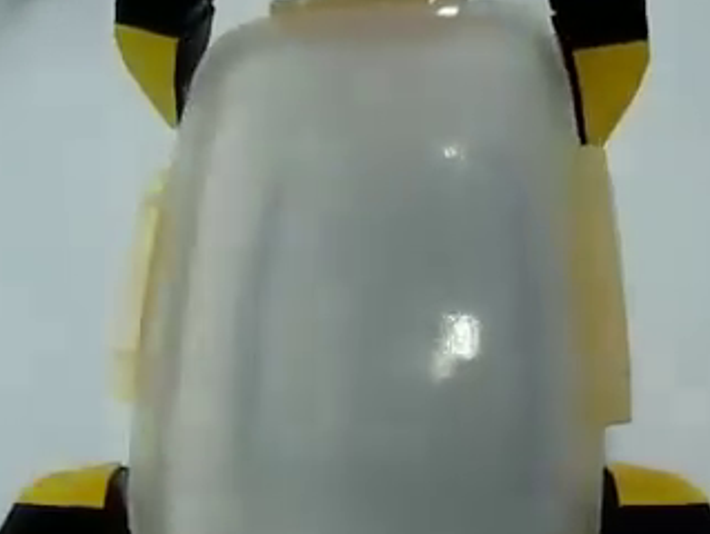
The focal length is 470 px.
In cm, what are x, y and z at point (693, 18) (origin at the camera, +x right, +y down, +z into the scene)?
(18.2, -13.4, 18.0)

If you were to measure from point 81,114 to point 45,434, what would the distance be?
0.604 feet

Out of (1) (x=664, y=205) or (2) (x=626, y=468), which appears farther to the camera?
(1) (x=664, y=205)

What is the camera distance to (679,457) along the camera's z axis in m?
0.13

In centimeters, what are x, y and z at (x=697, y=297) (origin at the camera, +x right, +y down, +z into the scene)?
(13.1, 1.3, 14.6)

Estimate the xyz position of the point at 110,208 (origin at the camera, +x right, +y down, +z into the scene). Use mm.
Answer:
(-124, -29, 214)

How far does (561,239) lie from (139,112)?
0.720ft

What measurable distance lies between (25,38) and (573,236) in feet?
1.43

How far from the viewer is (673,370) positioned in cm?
14.1

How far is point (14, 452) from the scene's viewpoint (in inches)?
7.39

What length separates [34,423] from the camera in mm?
189

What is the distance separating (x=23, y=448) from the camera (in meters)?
0.19

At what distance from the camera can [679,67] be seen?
17.3 centimetres

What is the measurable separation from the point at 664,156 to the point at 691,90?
0.153ft

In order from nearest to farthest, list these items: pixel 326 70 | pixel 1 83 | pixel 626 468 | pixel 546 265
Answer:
1. pixel 626 468
2. pixel 546 265
3. pixel 326 70
4. pixel 1 83

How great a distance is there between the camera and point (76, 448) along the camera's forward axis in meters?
0.18

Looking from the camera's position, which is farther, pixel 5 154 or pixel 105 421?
pixel 5 154

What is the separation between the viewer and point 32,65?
0.28 metres

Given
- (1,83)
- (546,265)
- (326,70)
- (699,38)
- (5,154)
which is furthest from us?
(1,83)

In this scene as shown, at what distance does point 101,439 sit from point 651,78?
0.30 meters

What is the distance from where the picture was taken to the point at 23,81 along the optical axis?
277mm

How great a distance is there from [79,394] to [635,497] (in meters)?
0.22

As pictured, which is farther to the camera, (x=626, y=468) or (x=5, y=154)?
(x=5, y=154)
